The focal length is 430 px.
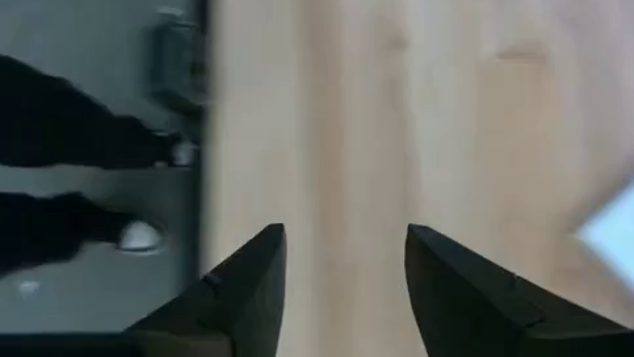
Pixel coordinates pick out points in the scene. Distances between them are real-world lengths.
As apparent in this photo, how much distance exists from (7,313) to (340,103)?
1060mm

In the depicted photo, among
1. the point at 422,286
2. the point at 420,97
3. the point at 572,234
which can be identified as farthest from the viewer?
the point at 420,97

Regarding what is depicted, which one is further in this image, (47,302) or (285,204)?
(47,302)

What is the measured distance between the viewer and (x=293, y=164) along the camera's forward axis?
0.938ft

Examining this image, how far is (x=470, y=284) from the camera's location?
0.243 ft

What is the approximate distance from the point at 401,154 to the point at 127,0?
4.131ft

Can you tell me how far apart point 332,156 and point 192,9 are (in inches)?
6.30

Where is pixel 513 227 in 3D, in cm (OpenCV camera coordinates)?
(11.7, 2.9, 25.4)

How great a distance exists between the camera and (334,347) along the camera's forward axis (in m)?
0.260

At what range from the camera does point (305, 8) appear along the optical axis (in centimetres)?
30.6

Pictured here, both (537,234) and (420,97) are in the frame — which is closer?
(537,234)

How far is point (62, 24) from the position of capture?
127.7 centimetres

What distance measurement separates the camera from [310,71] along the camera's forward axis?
0.296 m

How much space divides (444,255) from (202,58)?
0.797 feet

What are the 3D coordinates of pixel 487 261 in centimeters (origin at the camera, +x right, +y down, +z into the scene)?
(3.3, 1.6, 8.4)

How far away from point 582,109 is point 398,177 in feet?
0.391

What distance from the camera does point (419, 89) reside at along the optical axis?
0.280 meters

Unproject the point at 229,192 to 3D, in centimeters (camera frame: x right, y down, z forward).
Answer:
(-6.0, 0.9, 29.0)

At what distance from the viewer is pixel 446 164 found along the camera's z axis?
268 millimetres

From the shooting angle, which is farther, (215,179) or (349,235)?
(215,179)

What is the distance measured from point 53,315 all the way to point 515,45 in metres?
1.070

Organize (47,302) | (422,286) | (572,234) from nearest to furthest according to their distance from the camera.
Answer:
1. (422,286)
2. (572,234)
3. (47,302)

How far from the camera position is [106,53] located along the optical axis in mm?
1222
